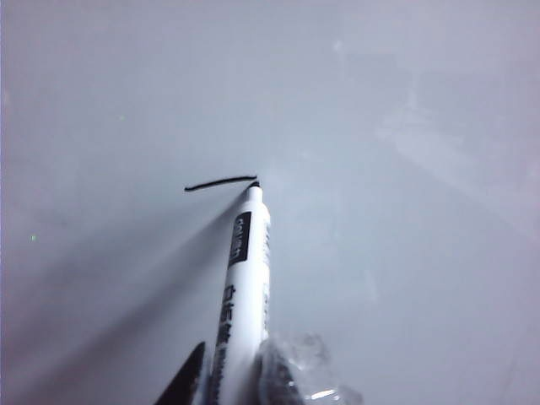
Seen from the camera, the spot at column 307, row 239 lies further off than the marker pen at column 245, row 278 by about 3 inches.
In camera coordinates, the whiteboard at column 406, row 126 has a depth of 7 inches.
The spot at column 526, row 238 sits 7 inches from the camera.
